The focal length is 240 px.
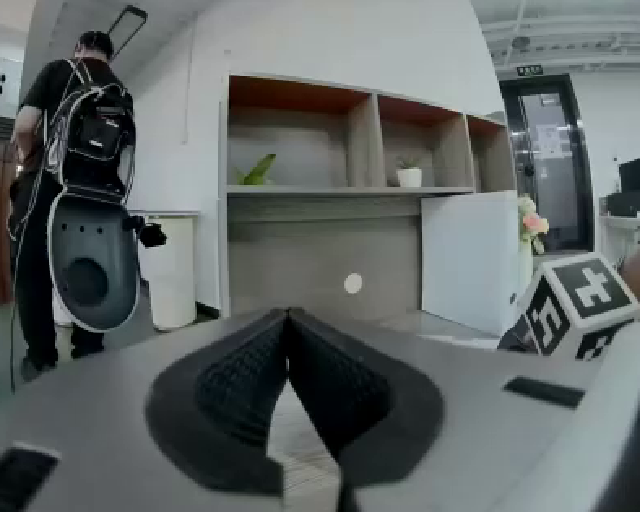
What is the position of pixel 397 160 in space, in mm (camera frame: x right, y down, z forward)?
(222, -257, 643)

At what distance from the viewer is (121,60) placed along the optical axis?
1603 mm

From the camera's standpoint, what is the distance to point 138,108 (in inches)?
71.35

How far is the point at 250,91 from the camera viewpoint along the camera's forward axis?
0.398 metres

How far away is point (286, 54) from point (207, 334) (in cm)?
149.7

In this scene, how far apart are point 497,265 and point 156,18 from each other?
9.463ft

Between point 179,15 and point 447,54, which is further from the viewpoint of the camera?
point 179,15

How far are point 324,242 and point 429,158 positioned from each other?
0.429 meters

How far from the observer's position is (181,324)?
1.444m

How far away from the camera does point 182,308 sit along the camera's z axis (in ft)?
4.730

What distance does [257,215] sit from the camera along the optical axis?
1.664 feet

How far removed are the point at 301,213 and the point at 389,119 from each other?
366 mm

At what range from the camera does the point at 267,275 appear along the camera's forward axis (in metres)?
0.545

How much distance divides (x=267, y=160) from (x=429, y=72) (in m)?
0.875

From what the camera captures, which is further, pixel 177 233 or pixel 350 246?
pixel 177 233

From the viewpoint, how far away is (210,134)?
4.538 ft

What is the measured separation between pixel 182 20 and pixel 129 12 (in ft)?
2.216

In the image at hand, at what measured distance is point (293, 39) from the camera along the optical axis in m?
1.020

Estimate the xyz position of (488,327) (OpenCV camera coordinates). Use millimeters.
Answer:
(394, 183, 552)

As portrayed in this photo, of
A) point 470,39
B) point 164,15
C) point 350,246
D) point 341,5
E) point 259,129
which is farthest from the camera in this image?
point 164,15

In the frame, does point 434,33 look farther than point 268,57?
No

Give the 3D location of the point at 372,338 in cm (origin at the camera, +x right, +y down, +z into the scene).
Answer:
(2.0, 3.1, 9.4)

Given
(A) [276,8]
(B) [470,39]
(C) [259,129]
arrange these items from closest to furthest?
(C) [259,129], (B) [470,39], (A) [276,8]
